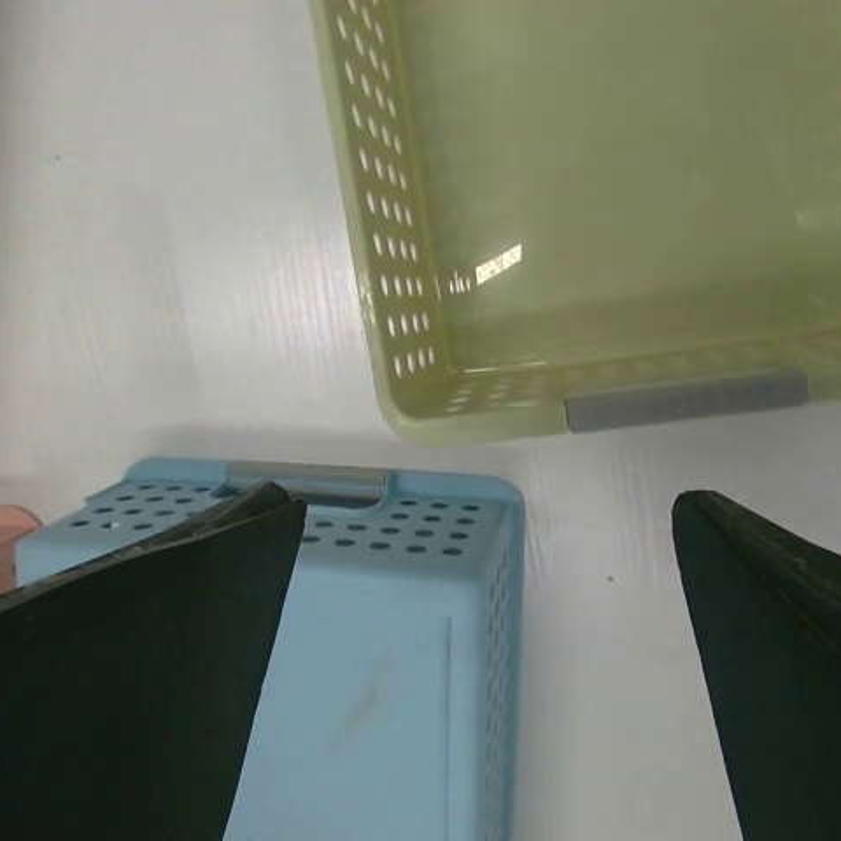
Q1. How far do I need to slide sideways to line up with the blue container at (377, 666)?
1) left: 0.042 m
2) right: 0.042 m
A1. 1

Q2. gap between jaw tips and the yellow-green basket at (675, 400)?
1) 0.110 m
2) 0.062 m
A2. 1

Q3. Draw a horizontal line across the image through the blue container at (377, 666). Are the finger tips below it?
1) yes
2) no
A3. 2

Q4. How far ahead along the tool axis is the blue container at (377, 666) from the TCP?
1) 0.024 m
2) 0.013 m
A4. 2

